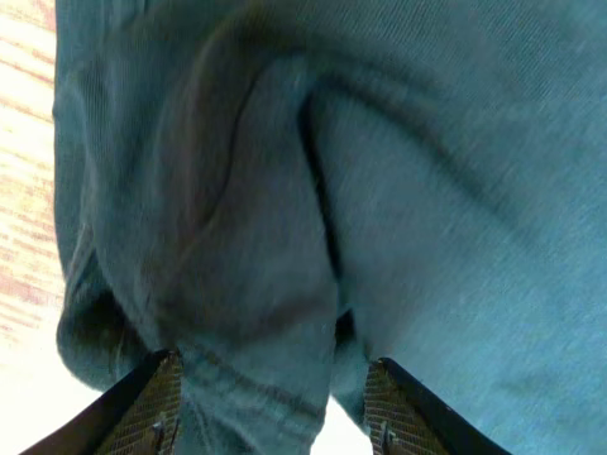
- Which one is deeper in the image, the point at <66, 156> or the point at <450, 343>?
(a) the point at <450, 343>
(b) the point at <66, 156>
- (a) the point at <450, 343>
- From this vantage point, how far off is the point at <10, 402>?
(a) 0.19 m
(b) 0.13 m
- (b) 0.13 m
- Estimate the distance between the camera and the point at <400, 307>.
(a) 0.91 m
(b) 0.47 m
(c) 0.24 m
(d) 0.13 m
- (d) 0.13 m
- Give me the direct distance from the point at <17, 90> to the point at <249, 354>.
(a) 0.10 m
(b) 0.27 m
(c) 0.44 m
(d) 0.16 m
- (a) 0.10 m
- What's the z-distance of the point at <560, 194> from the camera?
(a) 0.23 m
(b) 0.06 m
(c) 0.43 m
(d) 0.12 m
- (d) 0.12 m
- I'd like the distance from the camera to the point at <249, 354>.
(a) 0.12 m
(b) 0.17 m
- (a) 0.12 m
